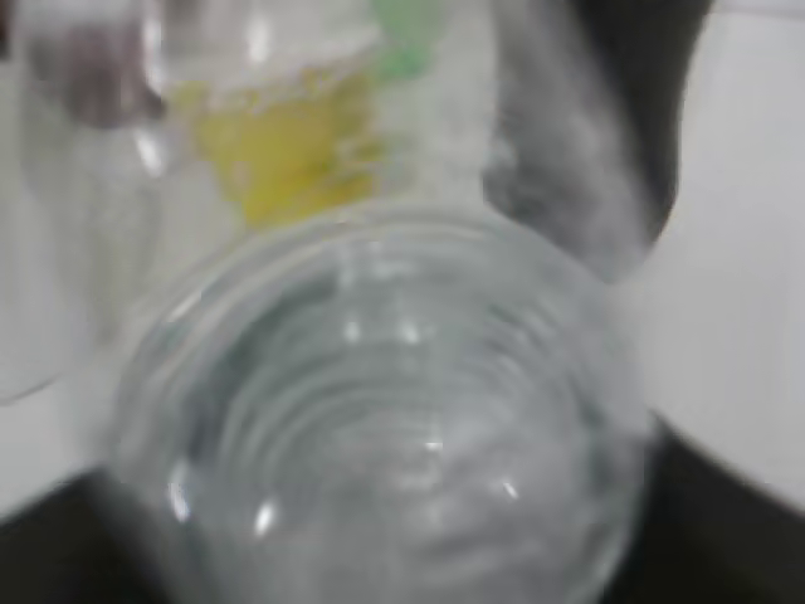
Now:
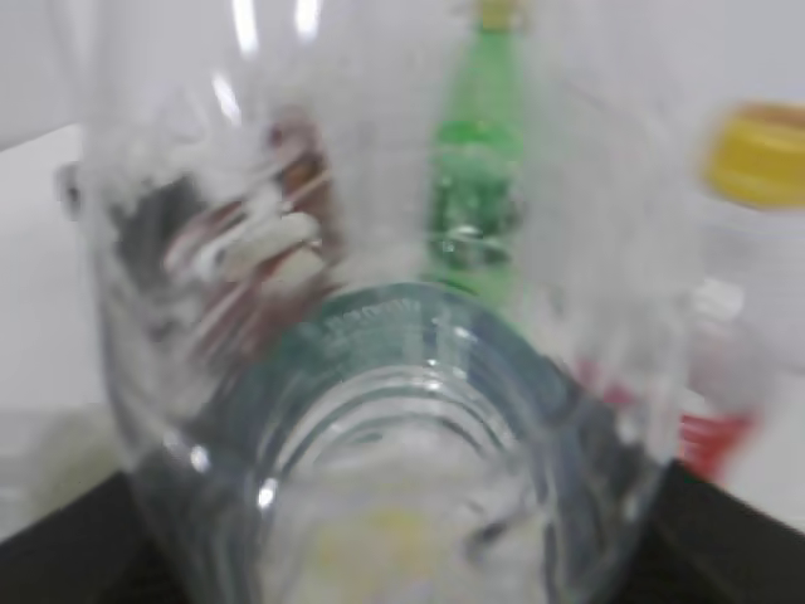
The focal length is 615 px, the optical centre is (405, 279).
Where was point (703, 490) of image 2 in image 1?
on the gripper
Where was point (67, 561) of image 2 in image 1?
on the gripper
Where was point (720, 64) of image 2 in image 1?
out of view
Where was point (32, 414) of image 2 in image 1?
out of view
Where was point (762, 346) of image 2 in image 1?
out of view
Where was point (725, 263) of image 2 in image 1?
out of view
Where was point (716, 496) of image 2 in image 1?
on the gripper
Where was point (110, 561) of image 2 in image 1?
on the gripper
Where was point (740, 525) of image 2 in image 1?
on the gripper
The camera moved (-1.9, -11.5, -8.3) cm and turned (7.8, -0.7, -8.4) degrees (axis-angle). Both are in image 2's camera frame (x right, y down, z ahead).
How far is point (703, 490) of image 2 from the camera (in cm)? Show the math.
In image 1: it moves with the camera, so can't triangulate
Depth by eye ≈ 7.7 cm
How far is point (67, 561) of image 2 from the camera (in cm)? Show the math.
In image 1: it moves with the camera, so can't triangulate
Depth by eye ≈ 6.2 cm
